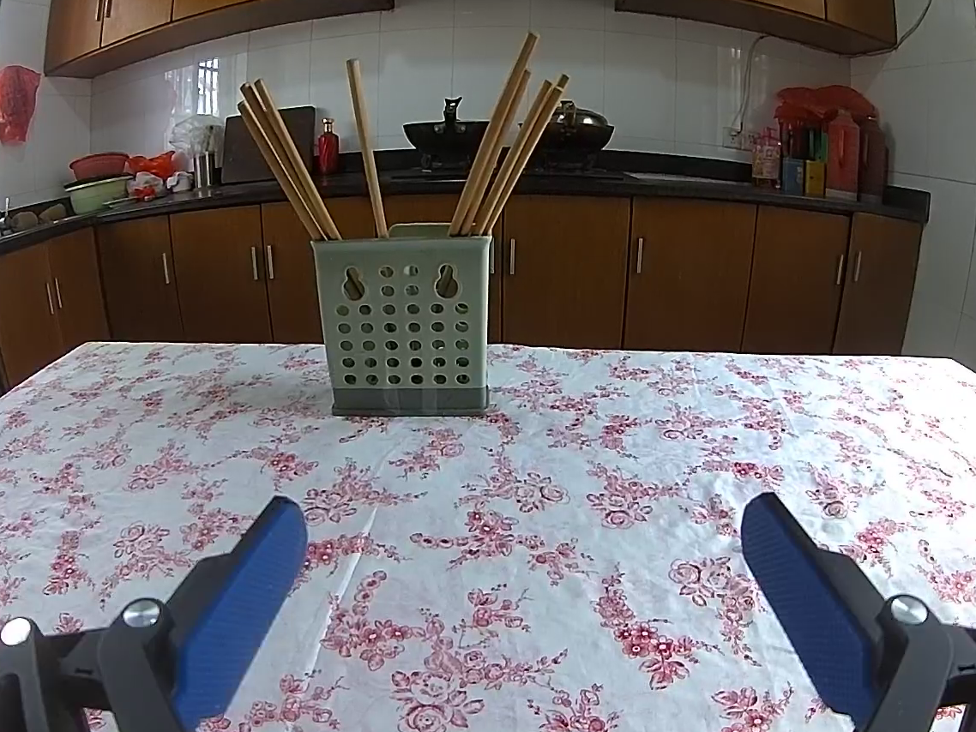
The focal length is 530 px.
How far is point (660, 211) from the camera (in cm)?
149.6
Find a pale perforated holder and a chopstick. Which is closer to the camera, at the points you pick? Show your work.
Pale perforated holder: pixel (400, 302), depth ≈ 37.7 cm
Chopstick: pixel (486, 154), depth ≈ 31.3 cm
Compare the depths: 31.3 < 37.7
Closer: chopstick
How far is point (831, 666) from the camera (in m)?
0.066
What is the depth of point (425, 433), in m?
0.387
